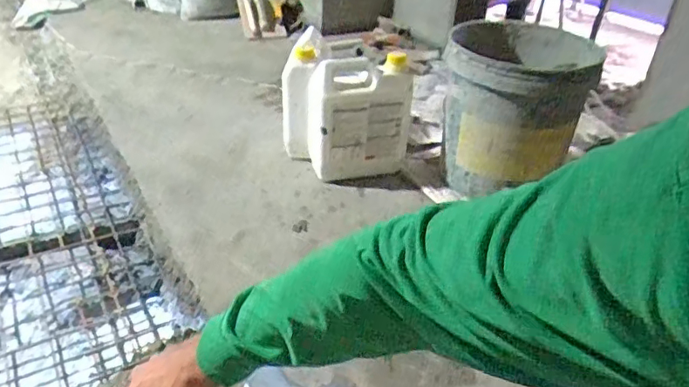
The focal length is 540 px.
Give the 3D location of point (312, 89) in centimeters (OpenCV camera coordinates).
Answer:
(-6.7, -21.8, 114.1)

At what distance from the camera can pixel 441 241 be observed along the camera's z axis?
345mm

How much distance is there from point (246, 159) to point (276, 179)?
0.279ft

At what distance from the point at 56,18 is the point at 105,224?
1.483 metres

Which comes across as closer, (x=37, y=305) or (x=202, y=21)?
(x=37, y=305)

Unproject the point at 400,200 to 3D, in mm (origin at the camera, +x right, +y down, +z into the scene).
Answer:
(121, 16, 1170)

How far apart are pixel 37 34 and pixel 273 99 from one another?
1.134 meters

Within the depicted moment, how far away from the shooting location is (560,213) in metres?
0.264

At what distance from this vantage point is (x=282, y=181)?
1.169 metres

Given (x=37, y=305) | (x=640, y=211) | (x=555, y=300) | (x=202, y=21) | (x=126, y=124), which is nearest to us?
(x=640, y=211)

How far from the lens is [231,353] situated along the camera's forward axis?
484mm

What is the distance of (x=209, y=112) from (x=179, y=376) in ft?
3.056

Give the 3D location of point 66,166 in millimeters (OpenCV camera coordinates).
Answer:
(-651, -62, 1275)

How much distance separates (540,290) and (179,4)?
7.483 feet

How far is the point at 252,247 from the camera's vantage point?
96.4 centimetres

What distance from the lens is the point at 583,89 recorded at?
1055 millimetres

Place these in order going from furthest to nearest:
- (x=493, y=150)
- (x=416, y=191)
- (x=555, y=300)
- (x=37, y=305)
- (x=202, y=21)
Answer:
(x=202, y=21)
(x=416, y=191)
(x=493, y=150)
(x=37, y=305)
(x=555, y=300)

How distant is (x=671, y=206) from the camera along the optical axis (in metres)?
0.199

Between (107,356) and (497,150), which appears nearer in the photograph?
(107,356)

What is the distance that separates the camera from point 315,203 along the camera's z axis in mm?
1172

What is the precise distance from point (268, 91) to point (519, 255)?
135.1cm

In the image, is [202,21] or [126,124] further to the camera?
[202,21]

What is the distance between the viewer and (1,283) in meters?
0.960
